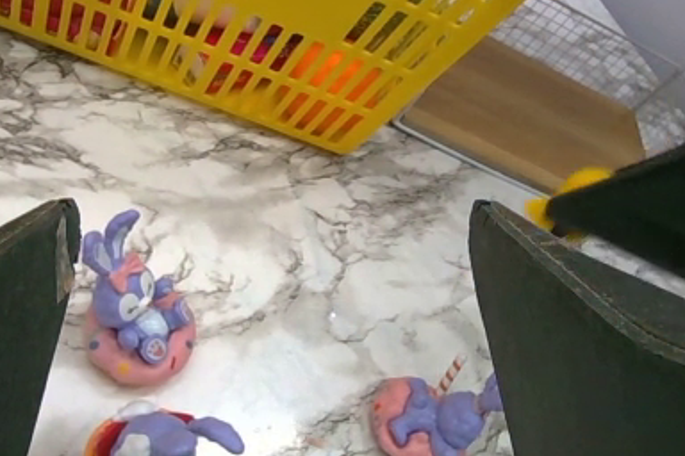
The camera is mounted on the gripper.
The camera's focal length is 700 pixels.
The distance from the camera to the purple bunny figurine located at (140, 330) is 37.1 centimeters.
